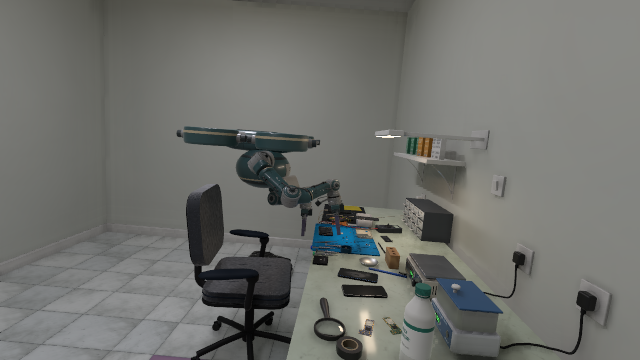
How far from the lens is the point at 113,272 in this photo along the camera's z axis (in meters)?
2.61

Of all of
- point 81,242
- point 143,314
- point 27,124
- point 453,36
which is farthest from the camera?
point 81,242

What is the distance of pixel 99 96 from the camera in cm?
331.2

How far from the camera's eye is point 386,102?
3.30 m

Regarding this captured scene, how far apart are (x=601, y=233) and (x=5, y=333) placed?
9.257 feet

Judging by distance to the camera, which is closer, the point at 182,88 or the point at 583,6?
the point at 583,6

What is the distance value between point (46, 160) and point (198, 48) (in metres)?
1.76

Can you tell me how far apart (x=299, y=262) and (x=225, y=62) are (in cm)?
224.1

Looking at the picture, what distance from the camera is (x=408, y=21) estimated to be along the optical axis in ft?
10.20

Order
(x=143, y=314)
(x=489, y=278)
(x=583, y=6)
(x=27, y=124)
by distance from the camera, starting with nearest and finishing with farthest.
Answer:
(x=583, y=6)
(x=489, y=278)
(x=143, y=314)
(x=27, y=124)

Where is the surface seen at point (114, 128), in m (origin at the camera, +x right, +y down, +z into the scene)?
(-2.278, -0.571, 3.427)

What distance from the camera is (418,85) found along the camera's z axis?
100.60 inches

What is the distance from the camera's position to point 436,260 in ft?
3.81

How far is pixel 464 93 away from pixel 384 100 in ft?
5.57

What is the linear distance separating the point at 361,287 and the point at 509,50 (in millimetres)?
1107

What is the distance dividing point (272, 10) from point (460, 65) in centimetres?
225.9

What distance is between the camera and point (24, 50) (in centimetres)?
247.7

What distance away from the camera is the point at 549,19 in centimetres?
102.9

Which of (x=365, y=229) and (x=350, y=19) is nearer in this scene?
(x=365, y=229)

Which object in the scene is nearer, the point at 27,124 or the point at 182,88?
the point at 27,124

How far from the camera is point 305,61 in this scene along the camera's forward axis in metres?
3.27

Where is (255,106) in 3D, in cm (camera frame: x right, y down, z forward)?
(-69.9, -79.6, 334.9)

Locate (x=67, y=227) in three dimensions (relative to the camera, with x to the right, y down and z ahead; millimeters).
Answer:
(-2476, 466, 3032)
